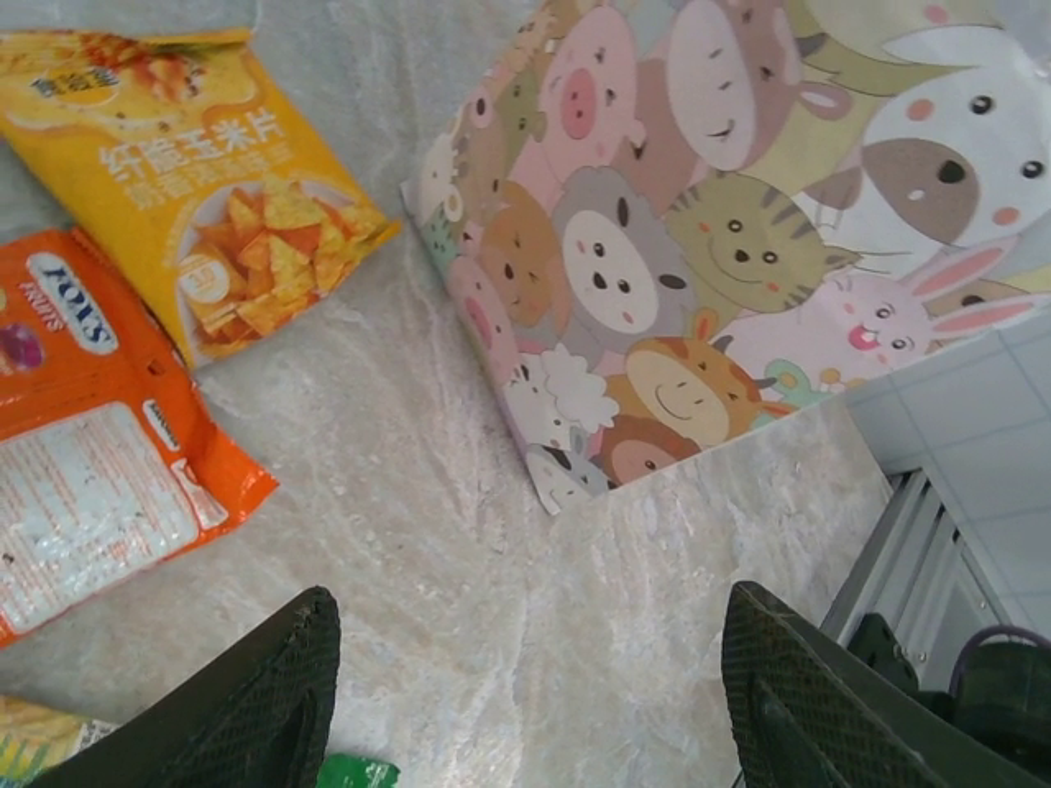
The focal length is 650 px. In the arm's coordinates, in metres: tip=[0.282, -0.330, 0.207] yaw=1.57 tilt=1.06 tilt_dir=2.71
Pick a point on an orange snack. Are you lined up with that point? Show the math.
Orange snack: pixel (99, 445)
Spot straight below the gripper: (218, 668)
Gap right in the image ~ -0.057 m
Gap up in the image ~ 0.070 m
Image right, in the arm's axes = (cos(yaw), sin(yaw)) = (cos(1.57), sin(1.57)) = (0.001, 1.000)
Image up, in the arm's axes = (-sin(yaw), cos(yaw)) = (-1.000, 0.001)
Move = gap right * image right + gap up * image up = -0.057 * (0.001, 1.000) + 0.070 * (-1.000, 0.001) = (-0.070, -0.057) m
Target = tip + move = (0.282, -0.330) + (-0.070, -0.057) = (0.212, -0.387) m
Length of the move = sqrt((-0.070)**2 + (-0.057)**2) = 0.090 m
Lined up (within 0.02 m)? 0.090 >= 0.02, so no
